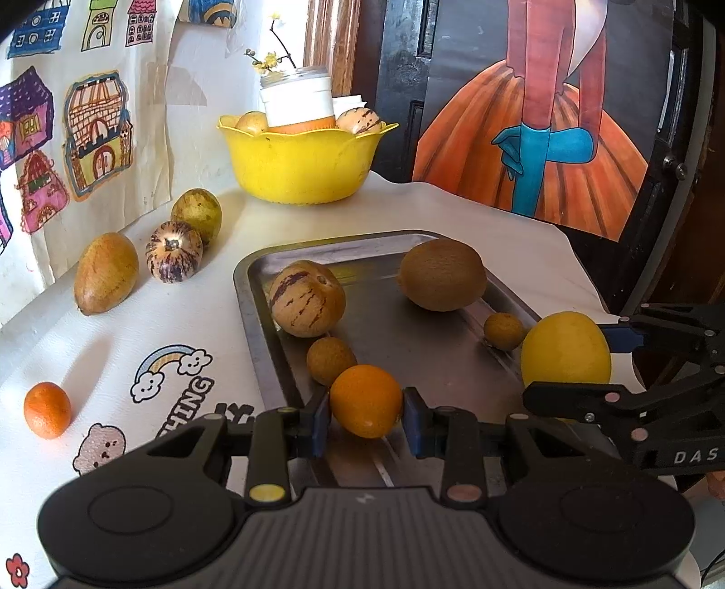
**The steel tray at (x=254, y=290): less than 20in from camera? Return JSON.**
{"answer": true}

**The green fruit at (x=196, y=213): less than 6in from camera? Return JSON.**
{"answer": false}

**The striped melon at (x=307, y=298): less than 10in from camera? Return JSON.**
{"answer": true}

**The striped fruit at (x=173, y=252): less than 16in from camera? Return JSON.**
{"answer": true}

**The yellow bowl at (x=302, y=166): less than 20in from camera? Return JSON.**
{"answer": true}

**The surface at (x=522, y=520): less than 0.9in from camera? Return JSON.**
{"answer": false}

